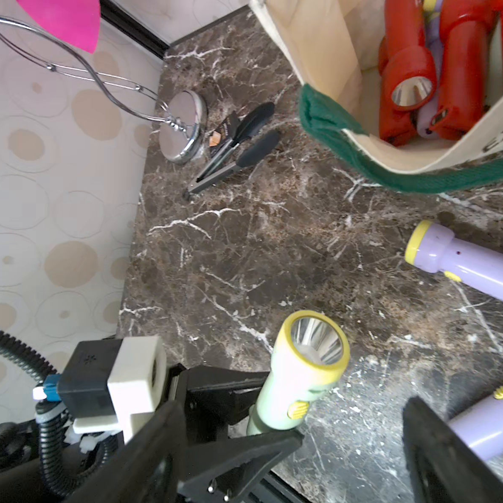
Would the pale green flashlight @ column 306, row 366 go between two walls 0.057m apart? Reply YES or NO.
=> YES
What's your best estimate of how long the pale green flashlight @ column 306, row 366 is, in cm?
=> 8cm.
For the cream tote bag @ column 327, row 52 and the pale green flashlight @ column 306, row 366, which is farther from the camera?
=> My answer is the cream tote bag.
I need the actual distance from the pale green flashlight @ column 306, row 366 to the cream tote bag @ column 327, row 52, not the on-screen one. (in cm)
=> Close to 25cm.
